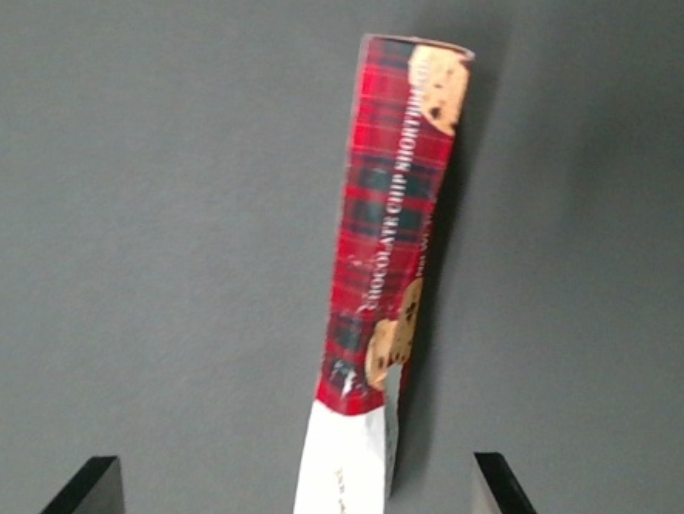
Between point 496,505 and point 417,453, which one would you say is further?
point 417,453

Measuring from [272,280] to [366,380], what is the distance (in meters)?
0.104

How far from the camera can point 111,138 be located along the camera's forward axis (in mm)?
311

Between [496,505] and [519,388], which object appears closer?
[496,505]

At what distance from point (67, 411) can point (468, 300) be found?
23.4 centimetres

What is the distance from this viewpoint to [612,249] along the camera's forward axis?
12.04 inches

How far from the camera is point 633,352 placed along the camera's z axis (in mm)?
314

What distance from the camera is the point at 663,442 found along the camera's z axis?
322mm

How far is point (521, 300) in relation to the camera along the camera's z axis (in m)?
0.313

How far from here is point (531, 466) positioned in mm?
328

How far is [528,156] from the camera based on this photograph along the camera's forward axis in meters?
0.301

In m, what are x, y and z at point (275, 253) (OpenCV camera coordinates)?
(-0.035, -0.002, 0.316)

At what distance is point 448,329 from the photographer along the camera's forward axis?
1.043 feet

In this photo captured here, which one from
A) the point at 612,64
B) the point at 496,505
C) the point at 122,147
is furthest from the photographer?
the point at 122,147

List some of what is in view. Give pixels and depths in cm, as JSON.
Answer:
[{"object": "red cookie box", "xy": [383, 304], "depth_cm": 22.9}]

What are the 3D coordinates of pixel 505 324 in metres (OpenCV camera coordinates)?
(0.086, 0.036, 0.316)

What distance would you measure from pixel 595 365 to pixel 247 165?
0.690ft

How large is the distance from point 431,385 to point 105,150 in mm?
213
